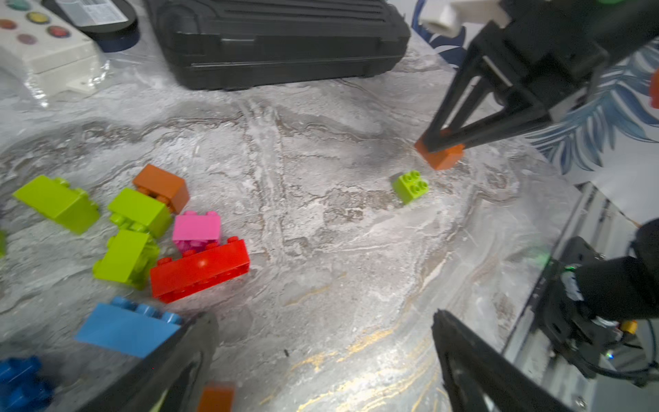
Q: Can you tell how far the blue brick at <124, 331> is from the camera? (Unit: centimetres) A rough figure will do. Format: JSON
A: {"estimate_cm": 14}
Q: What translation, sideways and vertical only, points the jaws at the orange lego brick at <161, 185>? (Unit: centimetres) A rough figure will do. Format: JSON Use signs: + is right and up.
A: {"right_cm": -13, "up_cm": 1}
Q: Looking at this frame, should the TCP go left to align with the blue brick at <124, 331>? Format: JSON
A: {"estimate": true}
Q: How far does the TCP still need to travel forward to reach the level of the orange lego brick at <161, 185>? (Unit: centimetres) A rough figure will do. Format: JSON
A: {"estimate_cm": 11}
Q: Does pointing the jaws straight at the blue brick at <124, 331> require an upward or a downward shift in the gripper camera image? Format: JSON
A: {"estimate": "down"}
